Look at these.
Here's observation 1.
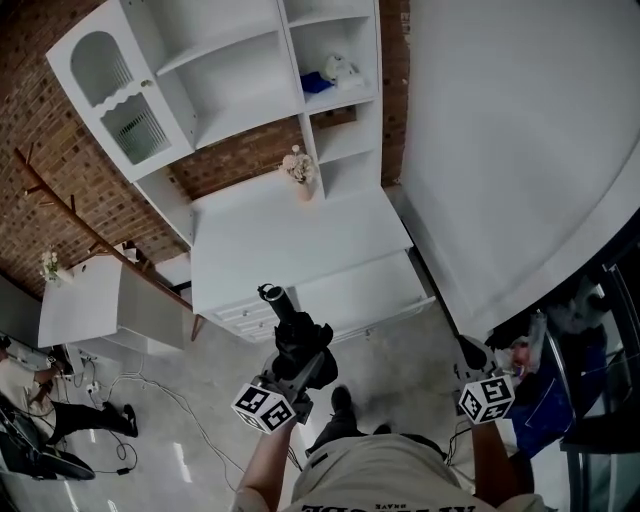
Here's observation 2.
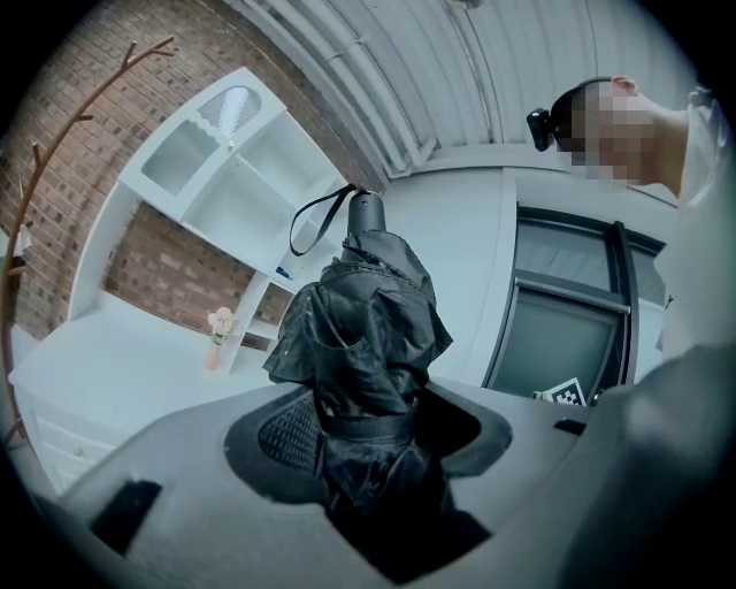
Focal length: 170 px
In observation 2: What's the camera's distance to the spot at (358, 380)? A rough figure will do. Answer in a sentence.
In camera coordinates, the spot at (358, 380) has a depth of 7 centimetres.

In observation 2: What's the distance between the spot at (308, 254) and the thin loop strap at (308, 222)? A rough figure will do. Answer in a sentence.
Going straight from the spot at (308, 254) to the thin loop strap at (308, 222) covers 30 centimetres.

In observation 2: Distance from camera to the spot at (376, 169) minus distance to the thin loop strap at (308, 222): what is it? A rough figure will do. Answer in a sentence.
Depth-wise, the spot at (376, 169) exceeds the thin loop strap at (308, 222) by 66 centimetres.

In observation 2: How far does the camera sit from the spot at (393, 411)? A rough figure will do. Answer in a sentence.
The spot at (393, 411) has a depth from the camera of 7 centimetres.

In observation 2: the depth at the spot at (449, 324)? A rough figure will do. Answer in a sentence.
Relative to the camera, the spot at (449, 324) sits at a depth of 83 centimetres.

